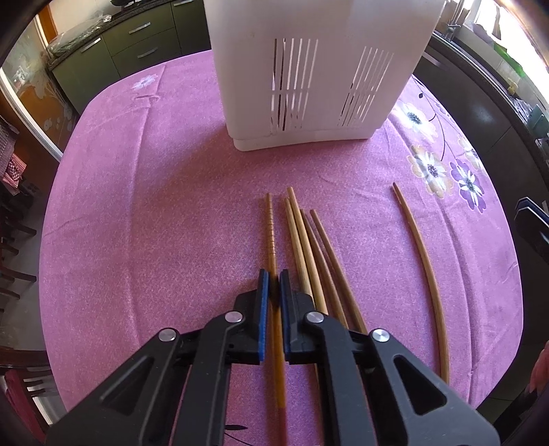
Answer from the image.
Tell me the depth offset from the white utensil caddy located at (x=319, y=72) to the curved chopstick located at (x=424, y=261). No need to be exact. Reply in plain English. The curved chopstick located at (x=424, y=261) sits deeper in the scene than the white utensil caddy located at (x=319, y=72), by 34 millimetres.
Quick sanity check: the pink tablecloth located at (x=154, y=223) more than 200 millimetres out from the camera? Reply YES or NO. NO
distance camera the ridged chopstick located at (x=271, y=237)
No need to be exact. Reply in plain English. In this image, the depth of the ridged chopstick located at (x=271, y=237) is roughly 137 millimetres.
how far away is the curved chopstick located at (x=424, y=261) from the ridged chopstick located at (x=271, y=237)
No need to be exact. Reply in plain English. The estimated distance from the curved chopstick located at (x=424, y=261) to the ridged chopstick located at (x=271, y=237) is 121 millimetres.
Estimate how far from the lens pixel (x=252, y=84) is. No need to be exact. Reply in plain English. Pixel (x=252, y=84) appears at a camera distance of 101 millimetres.
how far away is pixel (x=159, y=197) from the camera in this shot
No need to be exact. Reply in plain English. Seen from the camera, pixel (x=159, y=197) lies at a depth of 147 millimetres.
For this image, determine the depth of pixel (x=169, y=264). No need to be exact. Reply in plain English. The z-distance from the camera to pixel (x=169, y=264) is 130 millimetres.
